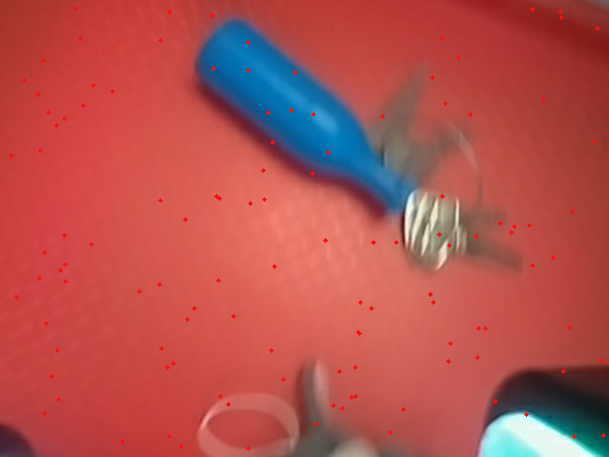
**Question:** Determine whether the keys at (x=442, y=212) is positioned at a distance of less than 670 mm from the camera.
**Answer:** Yes.

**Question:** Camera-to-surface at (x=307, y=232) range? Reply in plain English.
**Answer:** Its depth is about 291 mm.

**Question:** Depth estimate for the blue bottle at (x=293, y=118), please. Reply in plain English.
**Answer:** 280 mm from the camera.

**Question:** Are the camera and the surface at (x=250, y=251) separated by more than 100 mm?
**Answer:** Yes.

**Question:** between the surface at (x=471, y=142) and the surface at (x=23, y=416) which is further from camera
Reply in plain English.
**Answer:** The surface at (x=471, y=142) is the more distant one.

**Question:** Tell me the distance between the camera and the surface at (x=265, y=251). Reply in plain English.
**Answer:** It's 288 mm away.

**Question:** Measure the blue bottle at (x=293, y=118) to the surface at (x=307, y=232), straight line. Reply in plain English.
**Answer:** About 57 mm apart.

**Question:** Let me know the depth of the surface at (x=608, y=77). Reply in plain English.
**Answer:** 321 mm, roughly.

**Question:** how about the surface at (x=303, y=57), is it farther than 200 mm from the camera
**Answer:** Yes.

